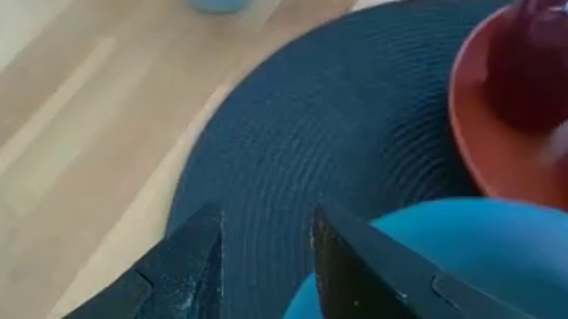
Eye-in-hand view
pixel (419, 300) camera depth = 0.070m.
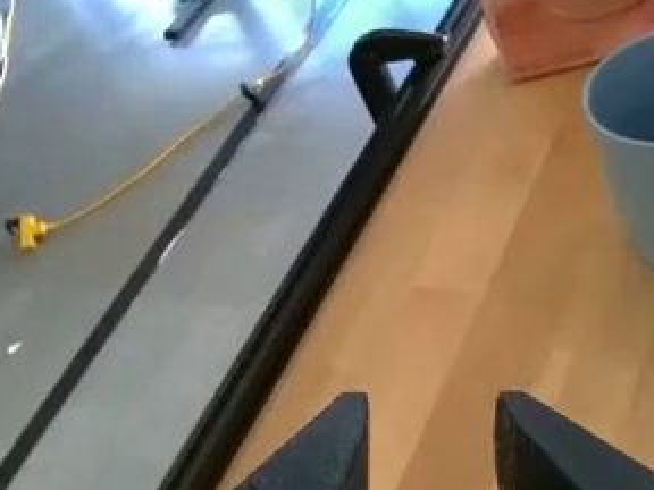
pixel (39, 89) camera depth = 3.054m.
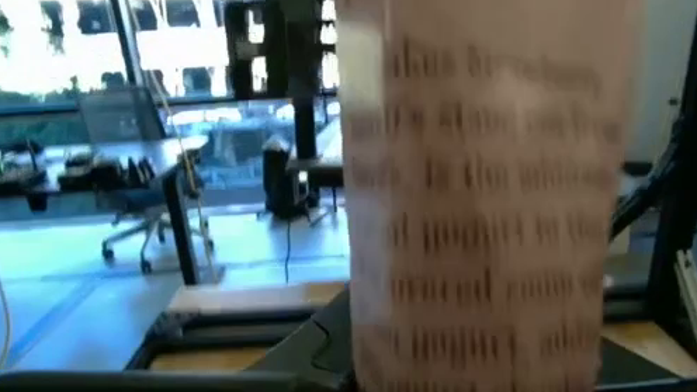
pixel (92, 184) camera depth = 1.780m.
